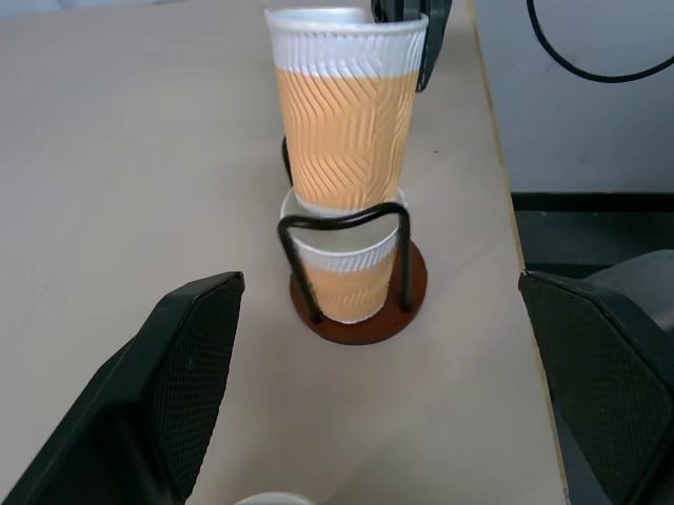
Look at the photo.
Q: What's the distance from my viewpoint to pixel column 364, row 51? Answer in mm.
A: About 148 millimeters.
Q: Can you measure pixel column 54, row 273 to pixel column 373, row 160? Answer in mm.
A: About 332 millimeters.
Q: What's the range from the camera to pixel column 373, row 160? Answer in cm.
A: About 18.3 centimeters.
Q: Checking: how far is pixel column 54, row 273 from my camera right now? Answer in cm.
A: About 36.8 centimeters.
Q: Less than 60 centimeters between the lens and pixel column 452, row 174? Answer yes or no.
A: Yes.
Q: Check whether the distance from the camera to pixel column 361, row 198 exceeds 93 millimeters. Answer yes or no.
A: Yes.
